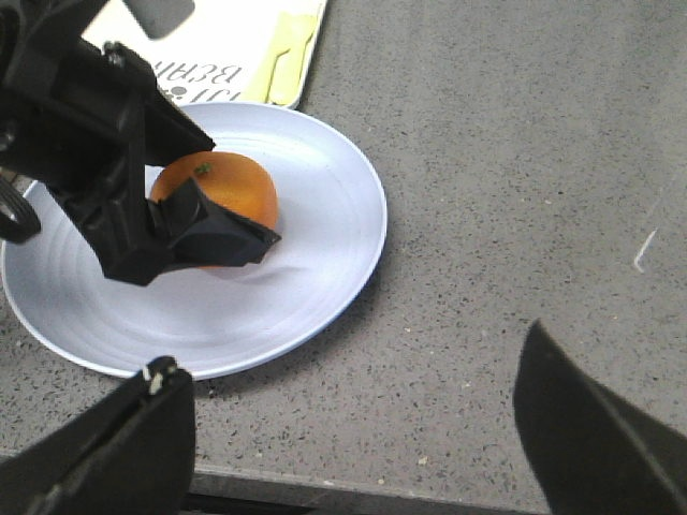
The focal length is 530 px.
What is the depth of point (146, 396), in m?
0.094
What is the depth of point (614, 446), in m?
0.077
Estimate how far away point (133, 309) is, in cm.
31.5
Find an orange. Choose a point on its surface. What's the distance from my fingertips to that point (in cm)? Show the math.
Where the fingertips would meet: pixel (353, 390), depth ≈ 11.7 cm
Orange: pixel (230, 177), depth ≈ 31.0 cm
Forward = object depth − fingertip depth = 31.0 − 11.7 = 19.3 cm
Right of the fingertips ≈ -6.7 cm
Down from the fingertips ≈ -7.1 cm
Straight-line distance = √(forward² + right² + down²) = √(19.3² + (-6.7)² + (-7.1)²) = 21.6 cm
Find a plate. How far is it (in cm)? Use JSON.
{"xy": [225, 321], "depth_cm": 30.9}
